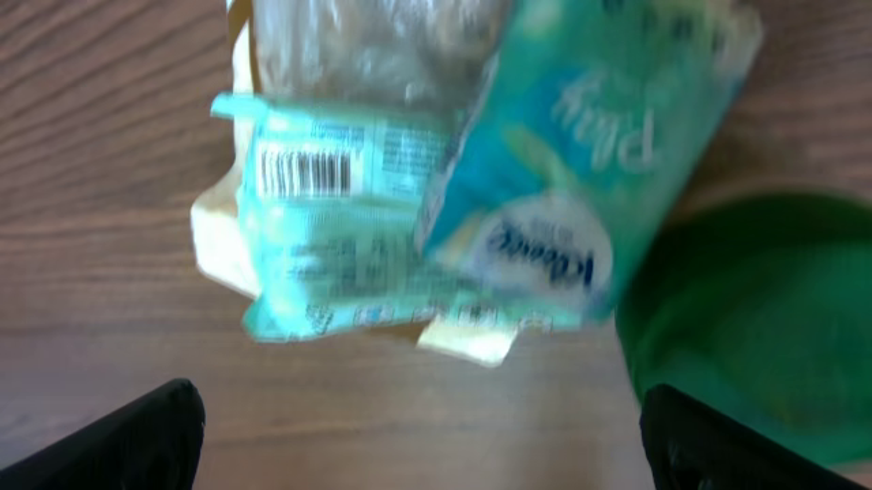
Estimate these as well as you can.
If you cut the photo in half but wanted to keep the green-lidded jar, which half would you throw away, left or right? -> Left
Shifting the gripper to the camera's left: is that moving closer to the green-lidded jar? -> No
If the picture were mirrored top-to-bottom, would the green packet at pixel (344, 158) then sit nearer the top edge than the green-lidded jar? -> No
